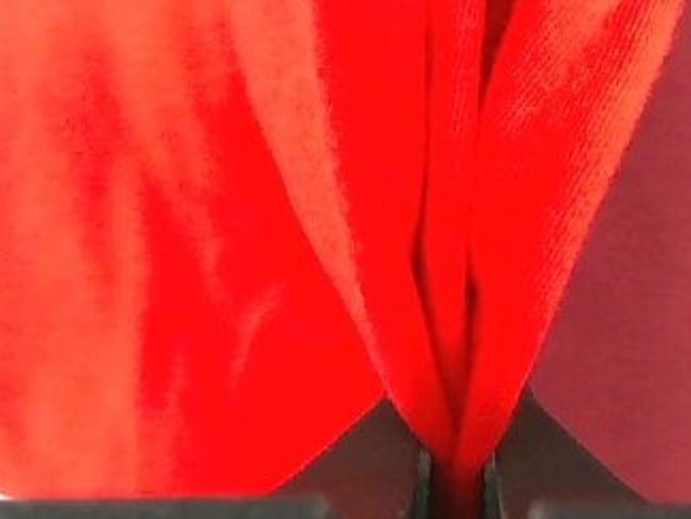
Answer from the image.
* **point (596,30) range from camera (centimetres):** 8.5
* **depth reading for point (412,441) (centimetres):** 9.4
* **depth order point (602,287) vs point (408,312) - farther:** point (602,287)
